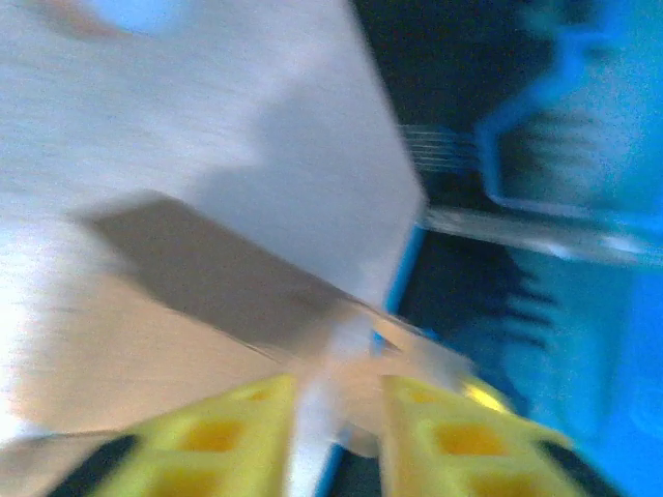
From where the picture was taken, pixel <227, 15> is about 354 millimetres away.
The depth at pixel <625, 382> is 663 millimetres.
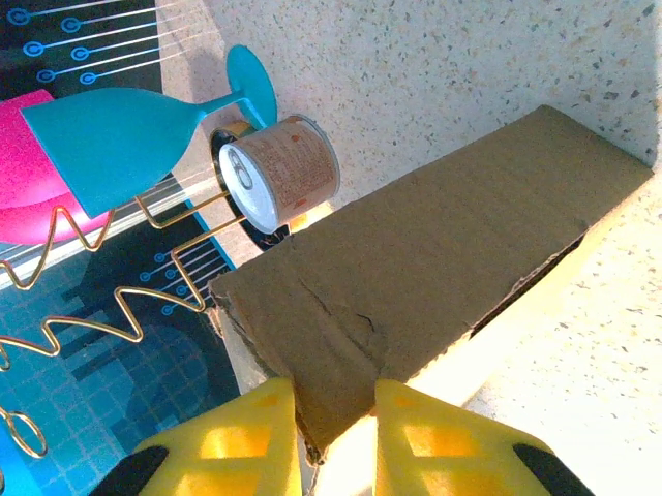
From where the picture was taken, pixel <544, 270> is about 135 millimetres away.
The depth at pixel <122, 228> is 725 millimetres.
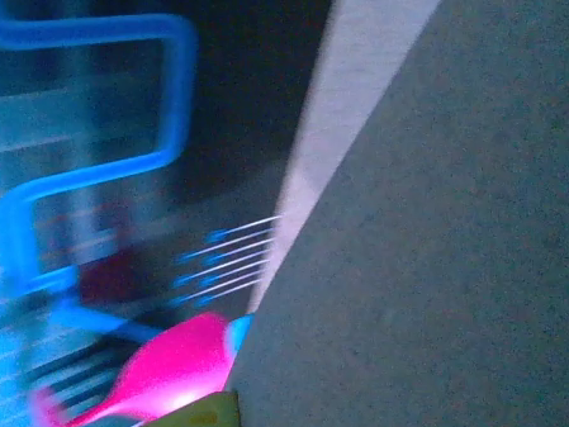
From where the picture was taken, pixel <93, 331> is about 503 millimetres away.
The depth at pixel <236, 273> is 611 millimetres.
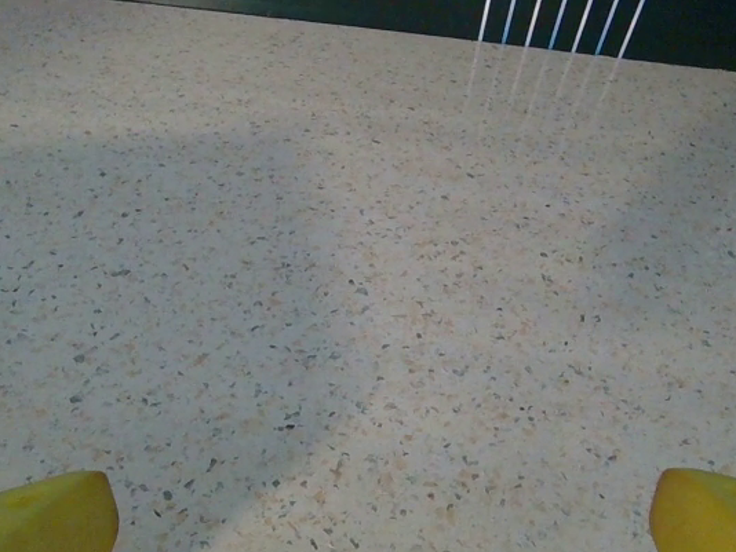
From where the picture was taken, pixel <263, 230> is about 252 millimetres away.
The depth at pixel <348, 253> is 245 millimetres.
